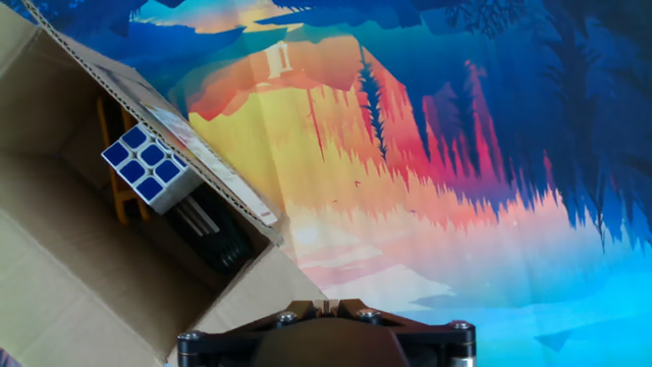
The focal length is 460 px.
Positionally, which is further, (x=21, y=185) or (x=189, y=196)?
(x=189, y=196)

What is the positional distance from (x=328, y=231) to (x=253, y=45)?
0.632 ft

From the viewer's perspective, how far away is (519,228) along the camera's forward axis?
448 mm

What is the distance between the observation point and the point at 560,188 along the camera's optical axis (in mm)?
446

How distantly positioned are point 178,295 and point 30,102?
0.615 feet

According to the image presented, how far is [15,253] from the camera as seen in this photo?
0.298m

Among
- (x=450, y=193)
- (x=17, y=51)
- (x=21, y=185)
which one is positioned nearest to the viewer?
(x=17, y=51)

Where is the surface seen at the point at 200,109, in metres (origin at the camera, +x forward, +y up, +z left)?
(0.441, 0.077, 0.124)

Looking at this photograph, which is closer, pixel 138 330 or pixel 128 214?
pixel 138 330

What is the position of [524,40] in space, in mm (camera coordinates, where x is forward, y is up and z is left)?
(440, 143, -185)

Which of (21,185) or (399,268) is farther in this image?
(399,268)

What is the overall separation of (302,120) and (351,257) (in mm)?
141

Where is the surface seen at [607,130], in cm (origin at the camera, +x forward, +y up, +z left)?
(44.4, 5.7, -26.7)

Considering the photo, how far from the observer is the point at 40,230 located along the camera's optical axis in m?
0.314

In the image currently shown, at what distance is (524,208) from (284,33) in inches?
11.23

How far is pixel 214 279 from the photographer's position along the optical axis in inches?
17.51

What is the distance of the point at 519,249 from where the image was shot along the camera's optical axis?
44.9cm

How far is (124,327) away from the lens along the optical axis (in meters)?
0.306

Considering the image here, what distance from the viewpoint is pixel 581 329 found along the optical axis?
452 mm

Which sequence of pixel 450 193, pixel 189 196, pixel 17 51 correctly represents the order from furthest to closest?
1. pixel 450 193
2. pixel 189 196
3. pixel 17 51

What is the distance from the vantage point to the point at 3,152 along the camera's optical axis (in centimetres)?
35.4

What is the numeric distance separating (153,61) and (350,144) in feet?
0.667

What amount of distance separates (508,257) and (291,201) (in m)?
0.218
